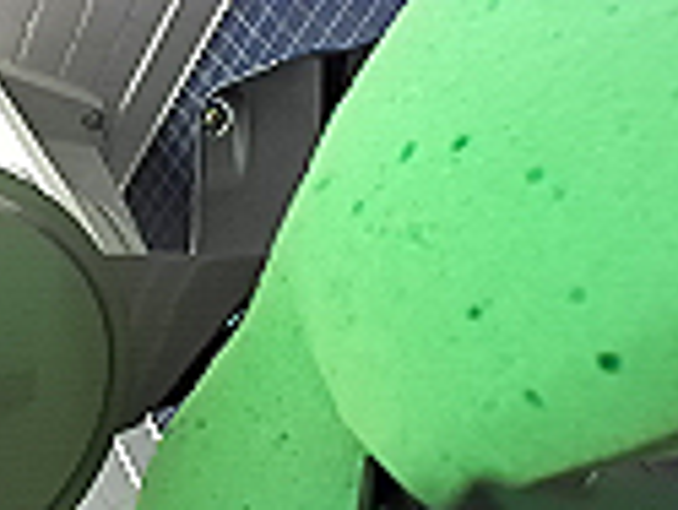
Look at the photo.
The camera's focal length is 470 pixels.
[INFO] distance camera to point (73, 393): 15.6 cm
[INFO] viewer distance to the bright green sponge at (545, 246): 6.2 cm
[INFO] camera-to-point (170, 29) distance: 99.1 cm
